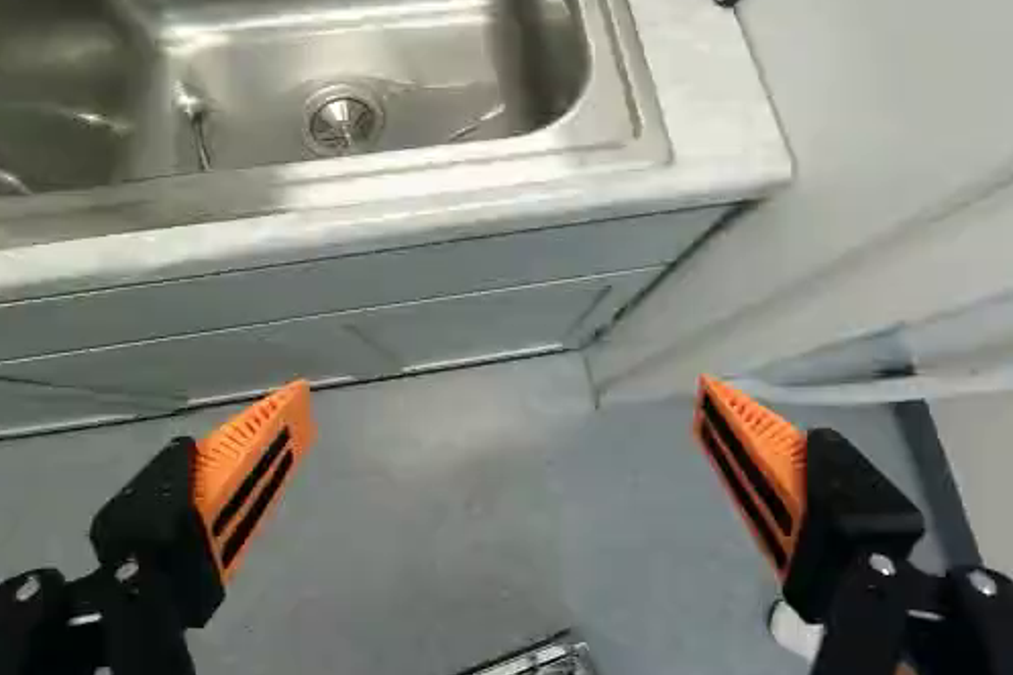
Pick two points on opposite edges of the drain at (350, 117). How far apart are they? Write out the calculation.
Actual span ≈ 10.3 cm
Edges: (306, 117), (384, 117)
Span in pixels = 384 - 306 = 78 px
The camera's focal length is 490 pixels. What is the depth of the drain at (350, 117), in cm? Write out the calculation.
Depth = focal length × actual span / span in pixels = 490 × 10.3 / 78 = 64.7 cm
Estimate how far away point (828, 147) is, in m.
0.341
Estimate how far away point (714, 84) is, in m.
0.417
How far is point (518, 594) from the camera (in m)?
1.068
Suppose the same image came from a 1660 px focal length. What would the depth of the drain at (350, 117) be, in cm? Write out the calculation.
Depth = focal length × actual span / span in pixels = 1660 × 10.3 / 78 = 219.2 cm
